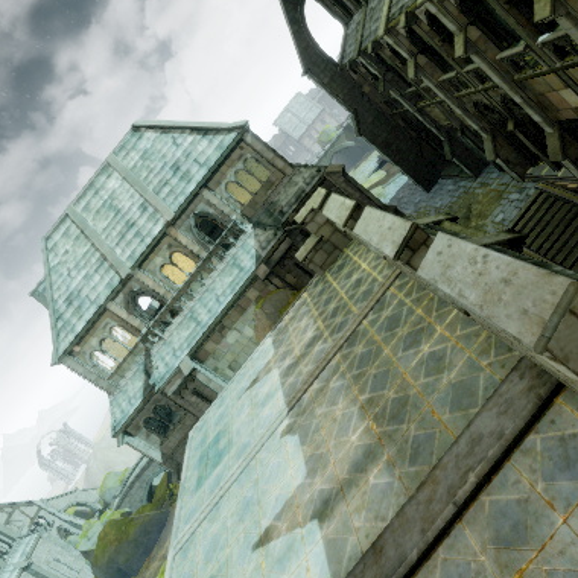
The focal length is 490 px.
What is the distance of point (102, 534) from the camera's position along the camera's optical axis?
4330cm

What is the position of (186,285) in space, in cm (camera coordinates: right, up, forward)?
(-603, 42, 2926)

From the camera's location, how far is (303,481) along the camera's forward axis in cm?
940

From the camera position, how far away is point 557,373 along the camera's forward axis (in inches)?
196

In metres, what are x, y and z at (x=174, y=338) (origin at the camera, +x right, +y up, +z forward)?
(-6.70, -2.67, 29.60)

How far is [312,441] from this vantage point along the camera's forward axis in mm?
9974

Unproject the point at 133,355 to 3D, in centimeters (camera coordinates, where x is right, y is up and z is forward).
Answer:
(-990, -395, 3248)

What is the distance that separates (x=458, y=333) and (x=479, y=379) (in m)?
1.15

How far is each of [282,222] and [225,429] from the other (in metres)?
17.3

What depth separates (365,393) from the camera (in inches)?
368

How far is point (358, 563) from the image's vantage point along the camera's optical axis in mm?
6969

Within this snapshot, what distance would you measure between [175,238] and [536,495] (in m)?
27.5

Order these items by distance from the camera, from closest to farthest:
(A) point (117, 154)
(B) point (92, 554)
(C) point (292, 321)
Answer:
(C) point (292, 321)
(A) point (117, 154)
(B) point (92, 554)

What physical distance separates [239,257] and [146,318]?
307 inches

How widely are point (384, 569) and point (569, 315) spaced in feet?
13.9

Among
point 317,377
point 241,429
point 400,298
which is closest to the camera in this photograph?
point 400,298

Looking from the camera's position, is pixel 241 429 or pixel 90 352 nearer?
pixel 241 429

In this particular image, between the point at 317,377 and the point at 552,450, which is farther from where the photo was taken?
the point at 317,377

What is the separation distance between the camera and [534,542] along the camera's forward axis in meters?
5.19

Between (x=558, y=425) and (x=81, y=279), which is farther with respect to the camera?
(x=81, y=279)

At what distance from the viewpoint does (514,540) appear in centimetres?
539

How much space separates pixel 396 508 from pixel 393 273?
221 inches

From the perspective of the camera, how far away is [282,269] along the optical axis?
28674 millimetres
